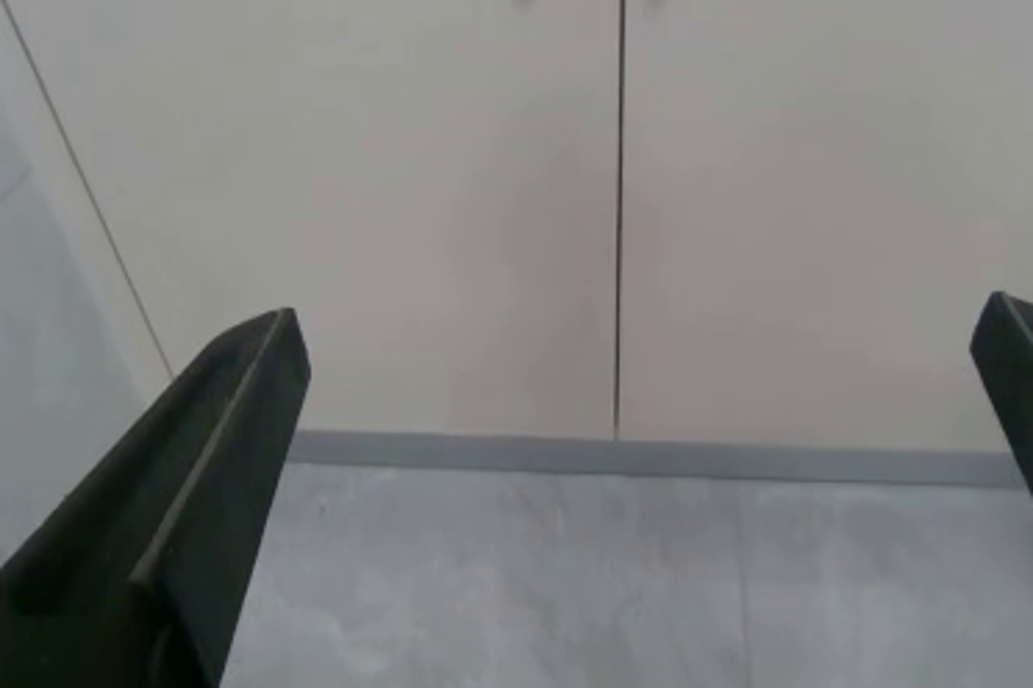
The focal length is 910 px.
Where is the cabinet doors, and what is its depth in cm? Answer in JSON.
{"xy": [387, 142], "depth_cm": 67.1}
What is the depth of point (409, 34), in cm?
61.2
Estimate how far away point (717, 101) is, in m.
0.637
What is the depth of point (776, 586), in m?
0.917
